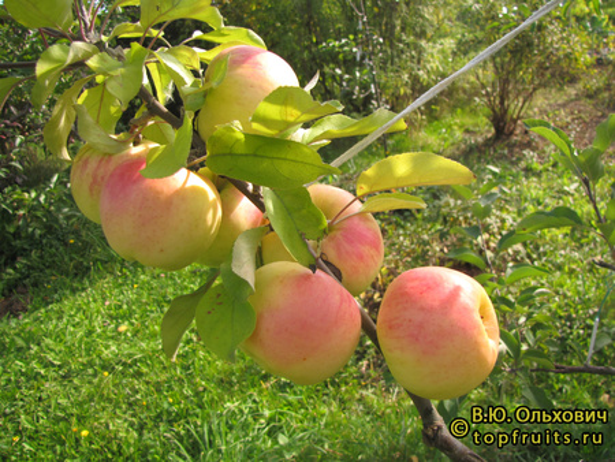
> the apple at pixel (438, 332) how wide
Around 0.082 m.
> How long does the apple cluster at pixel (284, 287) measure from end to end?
Around 0.282 m.
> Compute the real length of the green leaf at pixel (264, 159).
Around 0.073 m.
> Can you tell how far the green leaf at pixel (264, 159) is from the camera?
Around 0.341 m.
